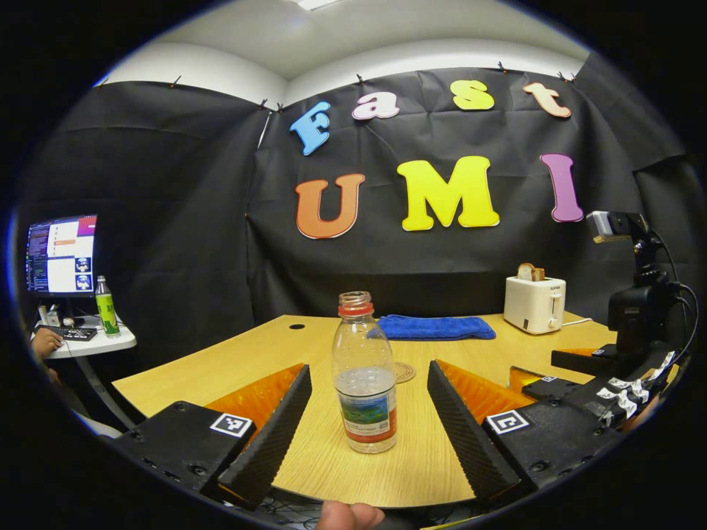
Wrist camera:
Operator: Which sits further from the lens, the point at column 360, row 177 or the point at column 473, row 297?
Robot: The point at column 360, row 177.
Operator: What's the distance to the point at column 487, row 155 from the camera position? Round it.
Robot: 62 centimetres.
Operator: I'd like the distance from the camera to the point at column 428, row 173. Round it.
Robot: 69 centimetres.
